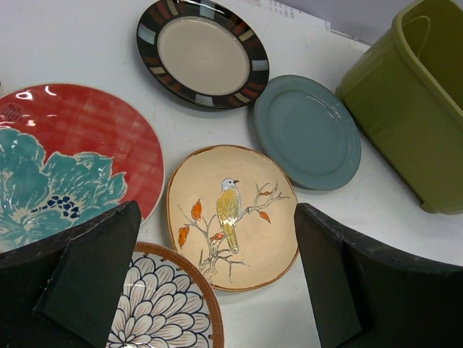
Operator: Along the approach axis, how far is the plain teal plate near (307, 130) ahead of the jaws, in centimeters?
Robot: It's 29.7 centimeters.
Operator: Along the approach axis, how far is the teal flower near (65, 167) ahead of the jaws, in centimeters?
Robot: It's 13.6 centimeters.
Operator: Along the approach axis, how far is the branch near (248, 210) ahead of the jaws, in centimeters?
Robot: It's 13.6 centimeters.
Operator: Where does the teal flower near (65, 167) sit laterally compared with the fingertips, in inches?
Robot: I'd say 7.3 inches left.
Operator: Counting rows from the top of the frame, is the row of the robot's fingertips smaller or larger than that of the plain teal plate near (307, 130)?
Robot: The row number is larger for the robot's fingertips.
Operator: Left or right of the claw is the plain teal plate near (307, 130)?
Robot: Hmm, right.
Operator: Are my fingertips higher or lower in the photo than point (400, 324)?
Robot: The fingertips are higher in the photo.
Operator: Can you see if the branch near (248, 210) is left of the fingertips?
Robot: No
